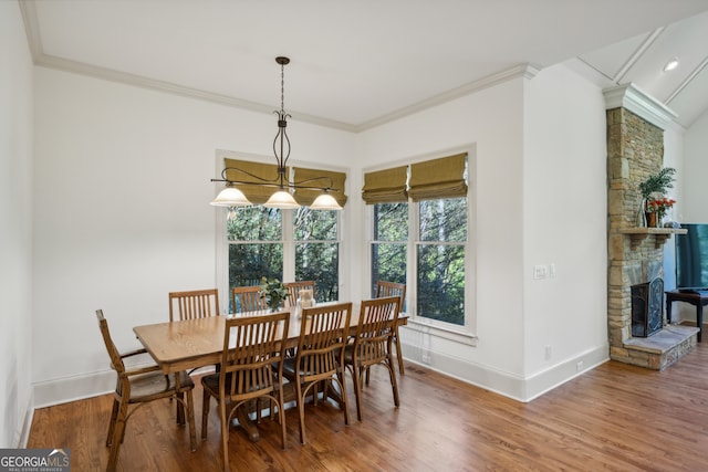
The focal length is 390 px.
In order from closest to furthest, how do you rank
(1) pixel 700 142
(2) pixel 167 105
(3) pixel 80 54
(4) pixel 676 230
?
(3) pixel 80 54 → (2) pixel 167 105 → (4) pixel 676 230 → (1) pixel 700 142

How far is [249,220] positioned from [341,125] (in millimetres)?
1795

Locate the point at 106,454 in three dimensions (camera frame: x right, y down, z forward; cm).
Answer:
(-163, 144, 258)

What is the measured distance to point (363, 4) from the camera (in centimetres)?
255

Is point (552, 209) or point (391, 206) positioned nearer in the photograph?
point (552, 209)

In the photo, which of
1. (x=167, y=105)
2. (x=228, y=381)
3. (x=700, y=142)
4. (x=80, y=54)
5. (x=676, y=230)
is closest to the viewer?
(x=228, y=381)

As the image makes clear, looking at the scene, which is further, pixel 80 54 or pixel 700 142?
pixel 700 142

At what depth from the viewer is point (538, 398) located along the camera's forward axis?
3.47m

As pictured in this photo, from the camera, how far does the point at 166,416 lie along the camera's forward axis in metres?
3.14

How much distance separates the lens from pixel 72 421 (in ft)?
9.95

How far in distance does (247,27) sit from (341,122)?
2384 millimetres

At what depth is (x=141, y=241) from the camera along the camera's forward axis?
147 inches

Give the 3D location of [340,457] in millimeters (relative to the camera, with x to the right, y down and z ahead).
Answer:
(-91, 1451, 2564)

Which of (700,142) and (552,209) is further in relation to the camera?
(700,142)

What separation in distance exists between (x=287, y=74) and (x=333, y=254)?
2.38 metres

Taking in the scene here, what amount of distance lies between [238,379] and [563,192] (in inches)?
135

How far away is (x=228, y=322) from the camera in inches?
90.4

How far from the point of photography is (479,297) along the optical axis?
3850 millimetres

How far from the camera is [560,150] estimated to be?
386cm

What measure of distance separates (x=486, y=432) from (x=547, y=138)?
265 centimetres

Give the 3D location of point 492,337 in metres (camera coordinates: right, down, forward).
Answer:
(1.32, 0.97, 3.71)

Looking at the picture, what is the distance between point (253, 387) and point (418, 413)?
140 centimetres

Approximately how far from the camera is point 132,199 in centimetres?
370
